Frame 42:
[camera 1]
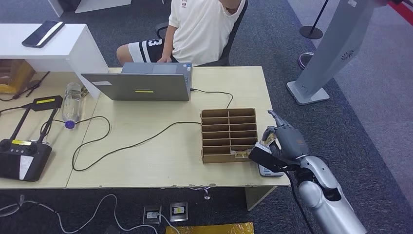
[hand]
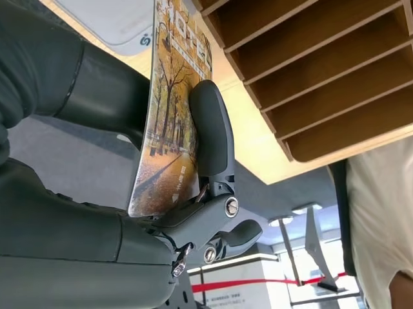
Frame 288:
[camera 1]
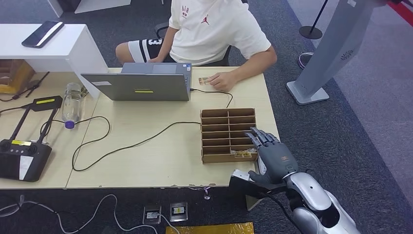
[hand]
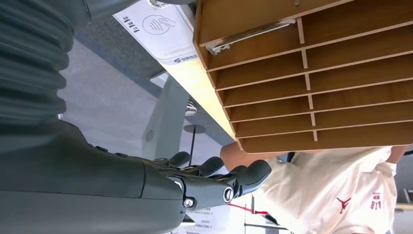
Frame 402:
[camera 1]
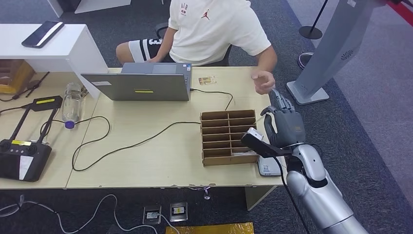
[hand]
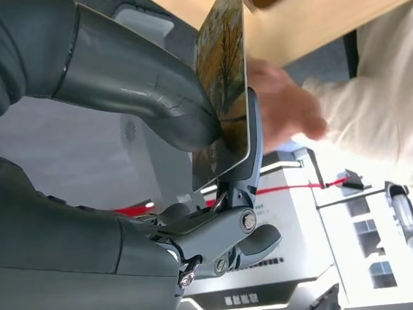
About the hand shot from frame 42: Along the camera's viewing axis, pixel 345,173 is 678 millimeters out.
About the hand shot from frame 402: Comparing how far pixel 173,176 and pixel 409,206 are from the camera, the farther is pixel 409,206.
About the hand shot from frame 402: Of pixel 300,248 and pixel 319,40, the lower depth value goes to pixel 319,40.
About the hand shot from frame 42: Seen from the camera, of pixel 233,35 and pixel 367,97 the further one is pixel 367,97.
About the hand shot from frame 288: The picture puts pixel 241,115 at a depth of 269 millimeters.
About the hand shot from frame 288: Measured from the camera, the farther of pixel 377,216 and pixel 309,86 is pixel 377,216.
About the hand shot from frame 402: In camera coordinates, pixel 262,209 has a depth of 4717 millimeters.
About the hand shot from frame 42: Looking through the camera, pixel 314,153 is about 217 millimeters away.
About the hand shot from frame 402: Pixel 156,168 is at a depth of 1189 millimeters.
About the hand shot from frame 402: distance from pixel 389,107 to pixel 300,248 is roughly 4251 millimeters
